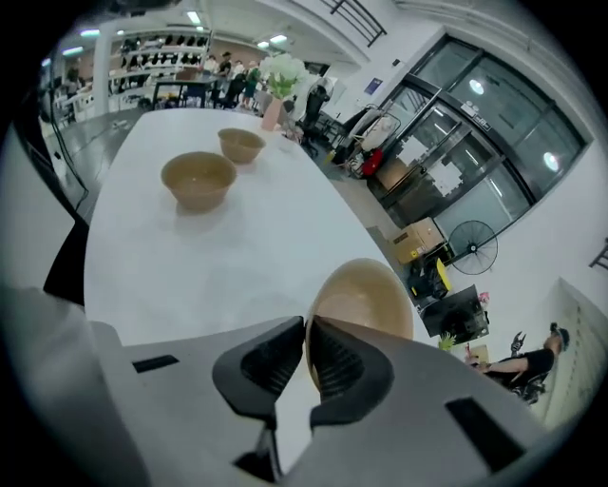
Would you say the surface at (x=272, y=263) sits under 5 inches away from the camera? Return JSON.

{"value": false}

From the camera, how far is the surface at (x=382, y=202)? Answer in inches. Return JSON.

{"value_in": 128.0}

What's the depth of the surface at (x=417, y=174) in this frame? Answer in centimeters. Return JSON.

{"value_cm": 246.8}

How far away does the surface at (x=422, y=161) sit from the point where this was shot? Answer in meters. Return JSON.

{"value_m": 2.311}

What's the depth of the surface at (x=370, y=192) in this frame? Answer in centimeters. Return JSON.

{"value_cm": 331.1}

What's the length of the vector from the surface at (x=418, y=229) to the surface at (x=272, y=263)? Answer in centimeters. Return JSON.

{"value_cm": 269.2}

